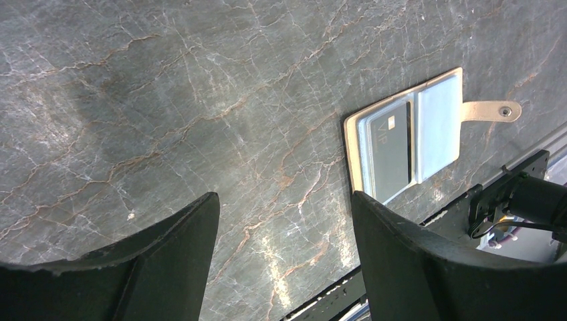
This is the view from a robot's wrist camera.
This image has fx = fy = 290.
Is it more than 3 in from the camera to pixel [202, 202]? Yes or no?
Yes
I need to know which is nearer the camera, pixel [118, 279] or pixel [251, 64].
When pixel [118, 279] and pixel [251, 64] are compared by distance to the camera, the closer is pixel [118, 279].
Can you measure pixel [190, 223] to pixel [118, 279] in inches?
Measured point to point, pixel [190, 223] and pixel [118, 279] are 1.7 in apart.
Pixel [510, 191] farther than pixel [190, 223] by in inches?
Relative to the camera, pixel [510, 191] is deeper than pixel [190, 223] by 12.2 in.
Q: distance between pixel [510, 191] and pixel [202, 202] in inches?
The segment joining pixel [510, 191] and pixel [202, 202] has a length of 18.2 in.
Roughly how far is pixel [251, 64] from pixel [141, 125] in the actual scene in inches?
Measured point to point, pixel [251, 64] and pixel [141, 125] are 2.9 in apart.
Work out whether pixel [339, 182] or pixel [141, 125] is the more distant one.
Of pixel [339, 182] and pixel [141, 125], the more distant from the viewpoint is pixel [339, 182].
